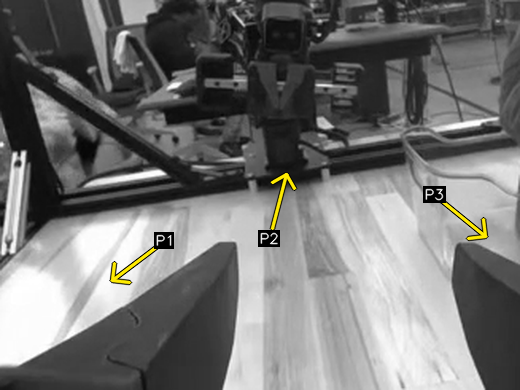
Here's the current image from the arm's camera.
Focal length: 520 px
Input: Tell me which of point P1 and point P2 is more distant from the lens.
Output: point P2
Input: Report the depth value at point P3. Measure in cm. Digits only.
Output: 41.3
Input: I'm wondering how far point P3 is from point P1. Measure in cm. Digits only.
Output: 37.9
